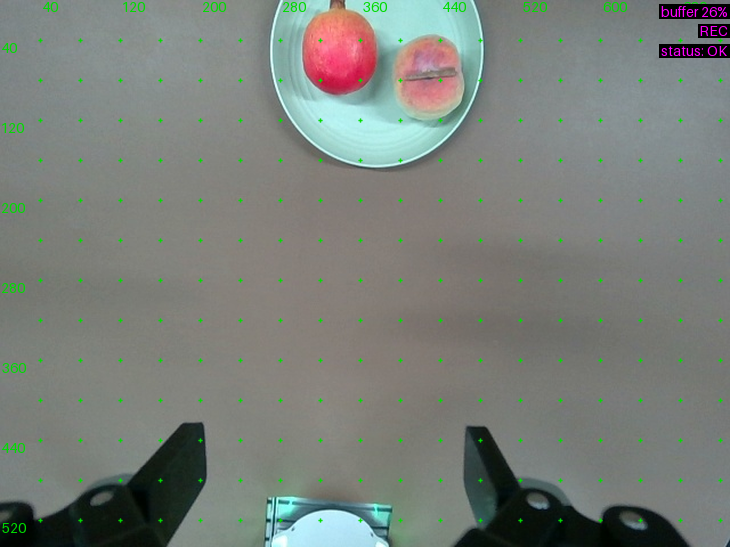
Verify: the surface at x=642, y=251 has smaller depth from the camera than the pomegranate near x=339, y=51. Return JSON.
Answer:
{"value": false}
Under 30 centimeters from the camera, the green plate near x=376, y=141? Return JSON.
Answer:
{"value": false}
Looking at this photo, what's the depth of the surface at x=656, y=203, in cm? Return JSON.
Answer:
{"value_cm": 54.3}
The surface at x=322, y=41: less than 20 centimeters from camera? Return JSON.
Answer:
{"value": false}
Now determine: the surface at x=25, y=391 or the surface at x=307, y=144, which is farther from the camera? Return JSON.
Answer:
{"value": "surface at x=25, y=391"}
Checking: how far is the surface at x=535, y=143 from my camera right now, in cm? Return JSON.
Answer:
{"value_cm": 51.8}
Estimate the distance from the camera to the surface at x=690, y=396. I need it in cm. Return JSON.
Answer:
{"value_cm": 63.3}
